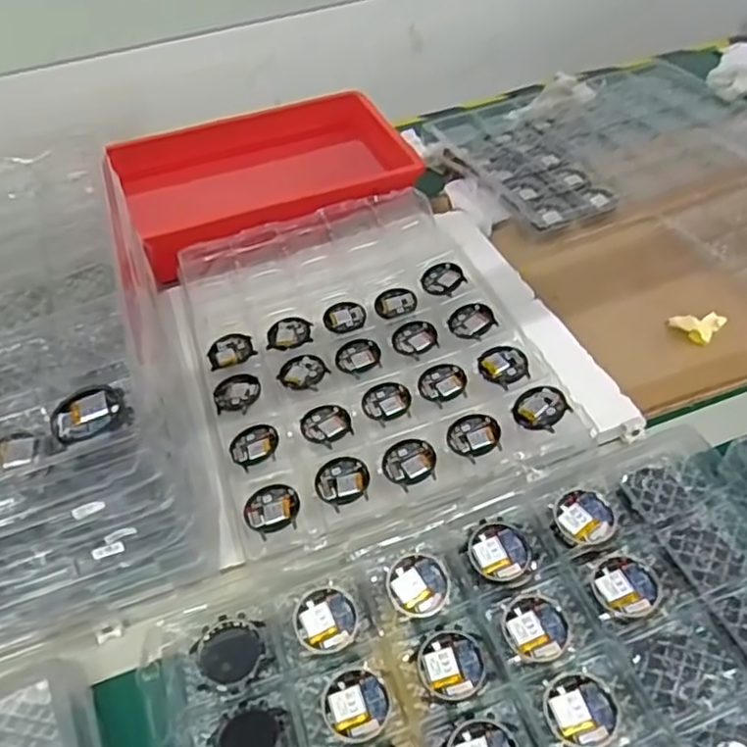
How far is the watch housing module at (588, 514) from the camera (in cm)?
49.7
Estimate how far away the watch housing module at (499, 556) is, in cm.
48.7
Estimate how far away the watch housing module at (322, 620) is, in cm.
46.2
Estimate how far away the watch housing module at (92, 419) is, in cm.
42.3
